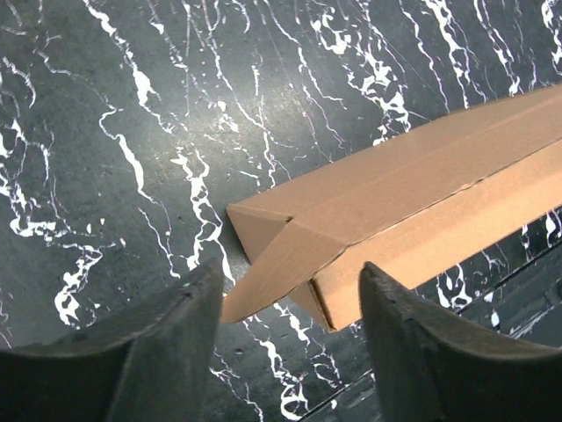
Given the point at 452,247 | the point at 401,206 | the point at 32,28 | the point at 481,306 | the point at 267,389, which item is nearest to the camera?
the point at 401,206

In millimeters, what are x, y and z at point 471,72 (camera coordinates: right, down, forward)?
(216, -156, 419)

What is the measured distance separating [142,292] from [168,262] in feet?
0.108

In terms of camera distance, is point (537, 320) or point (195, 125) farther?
point (537, 320)

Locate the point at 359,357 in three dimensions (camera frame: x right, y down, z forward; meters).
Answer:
(0.082, 0.152, 0.390)

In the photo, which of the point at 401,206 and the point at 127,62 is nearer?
the point at 401,206

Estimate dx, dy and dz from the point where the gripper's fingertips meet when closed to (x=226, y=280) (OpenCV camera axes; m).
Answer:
(-0.053, 0.045, 0.202)

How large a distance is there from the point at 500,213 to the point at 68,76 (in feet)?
1.091

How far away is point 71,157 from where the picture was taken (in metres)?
0.314

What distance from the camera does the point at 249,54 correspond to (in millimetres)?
351

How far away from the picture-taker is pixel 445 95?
1.343ft

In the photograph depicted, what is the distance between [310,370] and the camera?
0.376m

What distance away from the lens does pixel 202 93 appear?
0.341 meters

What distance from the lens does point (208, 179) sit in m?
0.344

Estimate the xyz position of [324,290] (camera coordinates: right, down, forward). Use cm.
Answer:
(2.1, 3.8, 18.0)

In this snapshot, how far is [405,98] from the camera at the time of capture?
1.299 ft

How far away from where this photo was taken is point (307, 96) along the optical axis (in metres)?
0.367

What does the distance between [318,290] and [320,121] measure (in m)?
0.230

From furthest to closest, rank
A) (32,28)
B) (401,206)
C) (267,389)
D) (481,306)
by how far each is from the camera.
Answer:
(481,306) → (267,389) → (32,28) → (401,206)

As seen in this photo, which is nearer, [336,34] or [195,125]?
[195,125]

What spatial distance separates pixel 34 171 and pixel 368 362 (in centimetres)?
35.6

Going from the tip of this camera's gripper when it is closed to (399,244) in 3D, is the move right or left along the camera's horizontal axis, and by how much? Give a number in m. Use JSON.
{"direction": "right", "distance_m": 0.057}

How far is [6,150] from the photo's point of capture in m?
0.302

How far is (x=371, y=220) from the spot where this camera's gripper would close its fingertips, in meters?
0.049

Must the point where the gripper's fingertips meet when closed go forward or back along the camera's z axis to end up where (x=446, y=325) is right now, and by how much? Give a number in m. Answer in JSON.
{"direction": "back", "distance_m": 0.072}

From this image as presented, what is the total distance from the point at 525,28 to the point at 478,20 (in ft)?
0.233

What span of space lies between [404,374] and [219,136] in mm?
295
